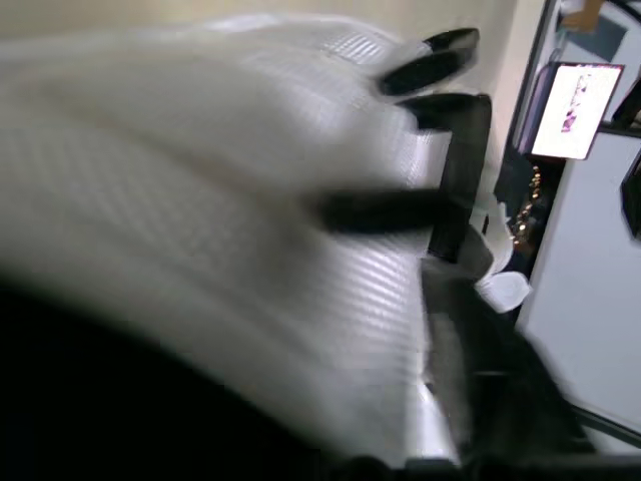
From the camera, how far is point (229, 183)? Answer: Approximately 96 mm.
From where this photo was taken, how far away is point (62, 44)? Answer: 85 mm.
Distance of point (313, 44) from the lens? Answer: Close to 139 mm.
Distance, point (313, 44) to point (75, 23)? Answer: My estimate is 76 mm.
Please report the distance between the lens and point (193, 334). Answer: Somewhere near 82 mm.
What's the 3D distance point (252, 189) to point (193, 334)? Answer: Somewhere around 37 mm.
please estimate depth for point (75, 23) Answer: Estimated at 88 mm.
